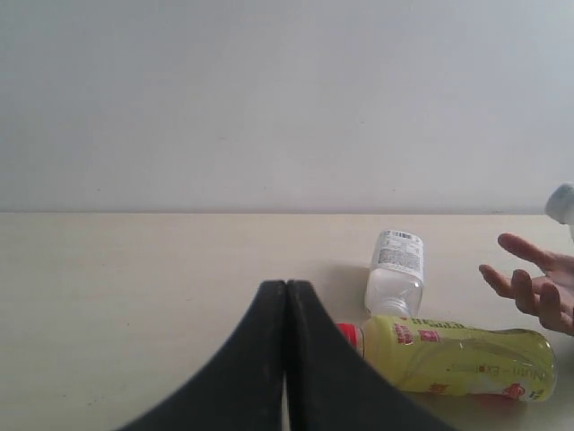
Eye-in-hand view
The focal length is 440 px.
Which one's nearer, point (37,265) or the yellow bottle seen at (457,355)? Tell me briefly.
The yellow bottle seen at (457,355) is the nearer one.
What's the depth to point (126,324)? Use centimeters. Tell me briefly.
Point (126,324) sits about 44.3 cm away.
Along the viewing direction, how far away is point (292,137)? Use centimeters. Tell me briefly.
Maybe 71.3 cm.
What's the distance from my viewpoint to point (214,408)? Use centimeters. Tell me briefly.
The camera is 6.3 cm from point (214,408).
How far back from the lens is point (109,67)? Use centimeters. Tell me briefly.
Roughly 59.8 cm from the viewpoint.
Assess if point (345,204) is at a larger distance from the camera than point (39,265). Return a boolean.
True
